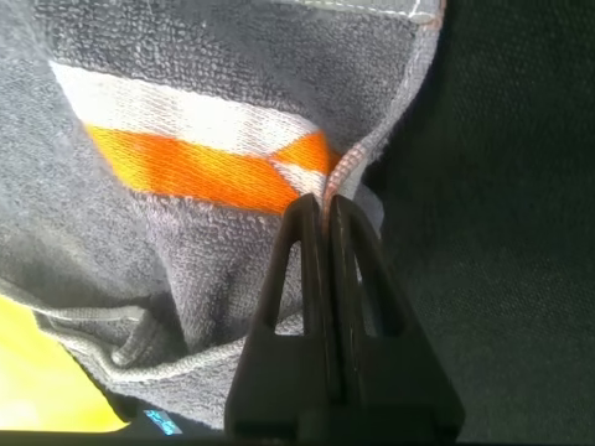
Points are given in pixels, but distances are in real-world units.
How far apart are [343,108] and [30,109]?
0.12m

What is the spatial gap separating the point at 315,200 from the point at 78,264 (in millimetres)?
127

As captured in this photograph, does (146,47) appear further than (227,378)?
No

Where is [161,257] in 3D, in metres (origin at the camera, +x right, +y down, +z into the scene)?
(-0.051, 0.013, 0.151)

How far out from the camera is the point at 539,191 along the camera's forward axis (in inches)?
5.32

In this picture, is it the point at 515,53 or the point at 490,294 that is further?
the point at 490,294

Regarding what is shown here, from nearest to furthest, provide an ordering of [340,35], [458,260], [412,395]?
[412,395] < [340,35] < [458,260]

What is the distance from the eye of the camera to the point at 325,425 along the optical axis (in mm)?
64

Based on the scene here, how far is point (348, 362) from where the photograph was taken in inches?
3.10

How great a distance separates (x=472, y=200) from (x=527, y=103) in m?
0.04

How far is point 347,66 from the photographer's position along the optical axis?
0.393 feet

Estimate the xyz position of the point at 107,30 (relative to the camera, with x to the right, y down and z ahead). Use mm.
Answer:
(-57, -58, 119)

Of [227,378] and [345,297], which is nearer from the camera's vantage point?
[345,297]

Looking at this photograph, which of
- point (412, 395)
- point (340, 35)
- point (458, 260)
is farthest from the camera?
point (458, 260)

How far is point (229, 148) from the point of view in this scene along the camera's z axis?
127mm

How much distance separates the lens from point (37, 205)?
174 millimetres

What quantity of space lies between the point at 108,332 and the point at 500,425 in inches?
7.46

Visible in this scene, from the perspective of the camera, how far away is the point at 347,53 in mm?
119

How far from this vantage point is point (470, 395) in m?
0.18

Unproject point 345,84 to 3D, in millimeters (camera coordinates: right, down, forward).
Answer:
(14, -42, 122)

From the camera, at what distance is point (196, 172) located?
13.3 centimetres

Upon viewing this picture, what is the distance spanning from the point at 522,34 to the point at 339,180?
0.225 ft

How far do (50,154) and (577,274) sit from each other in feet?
0.68
